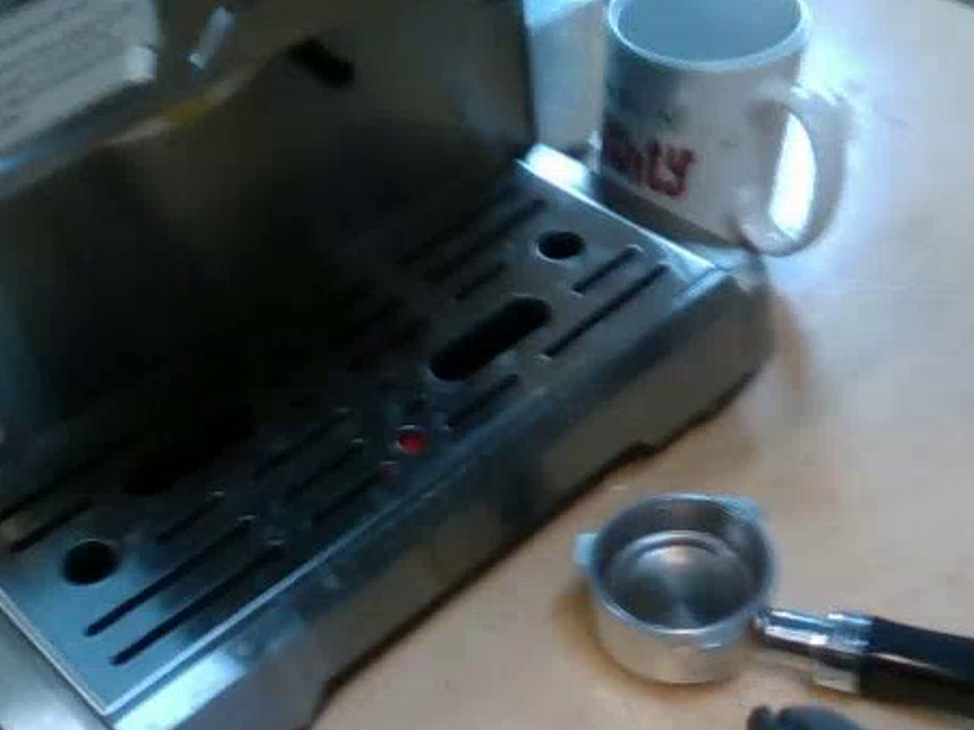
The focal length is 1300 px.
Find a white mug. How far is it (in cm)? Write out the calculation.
Location: (704, 106)
Opposite edges: (604, 110), (850, 124)
Size in the image = √((850 − 604)² + (124 − 110)²) = 246 px
Real size ≈ 9.9 cm
Distance = focal length × real size / size in the image = 1300 × 9.9 / 246 = 52.3 cm
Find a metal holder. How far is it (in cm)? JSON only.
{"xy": [683, 587], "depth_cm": 44.2}
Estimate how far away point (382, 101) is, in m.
0.487
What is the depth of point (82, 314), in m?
0.446
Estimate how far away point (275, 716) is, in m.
0.415
